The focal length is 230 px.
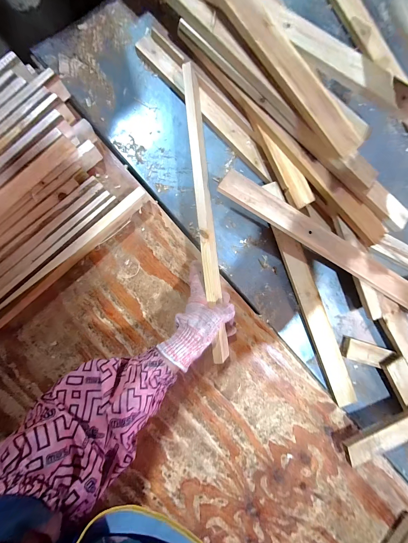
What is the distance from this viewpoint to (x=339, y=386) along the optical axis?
1.472 feet

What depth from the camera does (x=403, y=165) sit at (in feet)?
1.616

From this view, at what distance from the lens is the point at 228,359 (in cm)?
43.2

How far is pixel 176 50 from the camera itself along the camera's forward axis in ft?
1.328

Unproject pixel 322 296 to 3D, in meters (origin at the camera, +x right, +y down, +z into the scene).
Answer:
(0.240, 0.050, 0.469)

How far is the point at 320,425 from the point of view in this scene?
0.442m

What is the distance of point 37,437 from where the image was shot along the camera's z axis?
0.236 m

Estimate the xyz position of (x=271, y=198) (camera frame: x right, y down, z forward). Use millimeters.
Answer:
(109, -119, 377)

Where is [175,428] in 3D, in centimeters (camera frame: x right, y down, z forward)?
(-5.1, 28.6, 42.1)

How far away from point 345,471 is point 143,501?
0.378 m

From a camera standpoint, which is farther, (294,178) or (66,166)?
(294,178)

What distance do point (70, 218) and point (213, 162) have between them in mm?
274

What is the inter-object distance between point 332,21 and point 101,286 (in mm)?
689

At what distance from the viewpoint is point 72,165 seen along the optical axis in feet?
1.211

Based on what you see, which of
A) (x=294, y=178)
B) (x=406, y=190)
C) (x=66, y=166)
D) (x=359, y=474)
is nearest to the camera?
(x=66, y=166)

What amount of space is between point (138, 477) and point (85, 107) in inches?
26.45

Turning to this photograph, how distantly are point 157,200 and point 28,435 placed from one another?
368mm

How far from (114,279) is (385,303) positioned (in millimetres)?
508

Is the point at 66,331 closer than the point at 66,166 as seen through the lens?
No

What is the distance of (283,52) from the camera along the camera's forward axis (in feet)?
1.104

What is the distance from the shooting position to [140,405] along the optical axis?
11.21 inches

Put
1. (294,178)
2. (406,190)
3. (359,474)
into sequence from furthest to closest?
(406,190)
(359,474)
(294,178)

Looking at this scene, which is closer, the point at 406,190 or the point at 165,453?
the point at 165,453
